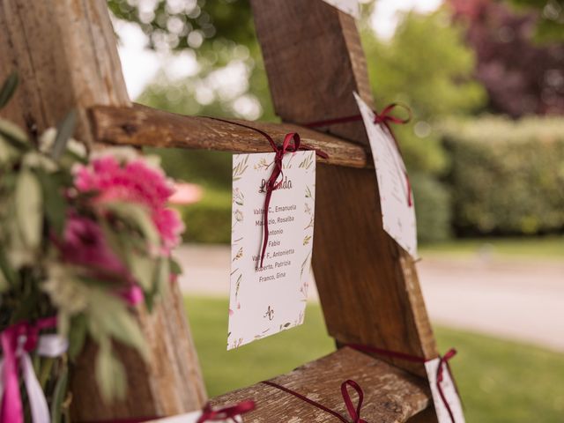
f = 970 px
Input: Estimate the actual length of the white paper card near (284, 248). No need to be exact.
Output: 17 centimetres.
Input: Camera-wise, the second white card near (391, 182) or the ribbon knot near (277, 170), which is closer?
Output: The ribbon knot.
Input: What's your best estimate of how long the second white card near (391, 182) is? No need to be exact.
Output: 19 centimetres.
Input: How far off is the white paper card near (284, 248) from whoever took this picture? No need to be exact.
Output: 93 centimetres.
